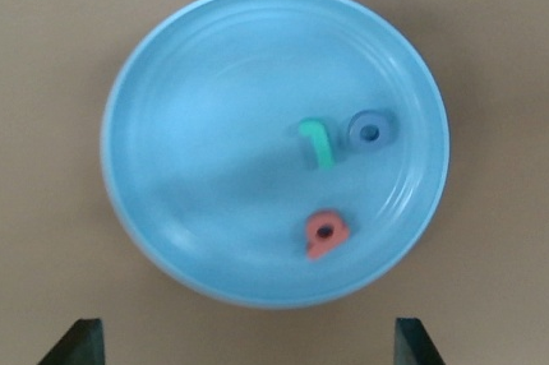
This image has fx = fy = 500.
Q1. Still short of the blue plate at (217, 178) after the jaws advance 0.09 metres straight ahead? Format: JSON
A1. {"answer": true}

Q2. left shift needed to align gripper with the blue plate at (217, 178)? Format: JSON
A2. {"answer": true}

